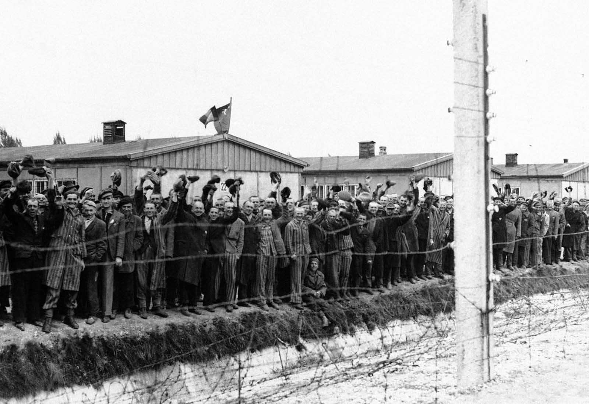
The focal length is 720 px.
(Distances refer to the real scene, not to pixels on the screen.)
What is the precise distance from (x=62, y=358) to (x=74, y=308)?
904 millimetres

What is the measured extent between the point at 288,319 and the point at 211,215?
198cm

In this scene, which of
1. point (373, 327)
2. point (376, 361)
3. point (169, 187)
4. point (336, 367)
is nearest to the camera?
point (336, 367)

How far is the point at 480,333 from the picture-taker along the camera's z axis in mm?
6449

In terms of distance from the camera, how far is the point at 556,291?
1644 cm

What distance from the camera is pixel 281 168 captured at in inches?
878

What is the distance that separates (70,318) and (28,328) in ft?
1.64

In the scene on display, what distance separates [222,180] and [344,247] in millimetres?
9377

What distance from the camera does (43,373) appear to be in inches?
308

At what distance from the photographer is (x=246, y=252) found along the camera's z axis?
10438 mm

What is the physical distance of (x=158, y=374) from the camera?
29.4 feet

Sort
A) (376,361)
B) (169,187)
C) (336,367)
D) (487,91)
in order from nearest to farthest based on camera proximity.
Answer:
1. (487,91)
2. (336,367)
3. (376,361)
4. (169,187)

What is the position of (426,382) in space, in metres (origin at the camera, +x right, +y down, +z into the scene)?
(1.38, 1.89, 7.53)

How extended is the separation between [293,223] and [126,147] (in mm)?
9659

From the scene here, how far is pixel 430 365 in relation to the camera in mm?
8688

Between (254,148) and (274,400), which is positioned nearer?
(274,400)

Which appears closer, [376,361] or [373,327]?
[376,361]

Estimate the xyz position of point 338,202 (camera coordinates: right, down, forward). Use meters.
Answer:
(0.73, 0.01, 12.05)

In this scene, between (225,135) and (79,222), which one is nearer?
(79,222)

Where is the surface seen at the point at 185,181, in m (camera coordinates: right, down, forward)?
(-1.41, -0.26, 9.29)

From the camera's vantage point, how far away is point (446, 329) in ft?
37.3

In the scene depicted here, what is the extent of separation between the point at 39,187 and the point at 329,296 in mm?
11193

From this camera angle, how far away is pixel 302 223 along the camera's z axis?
10984mm
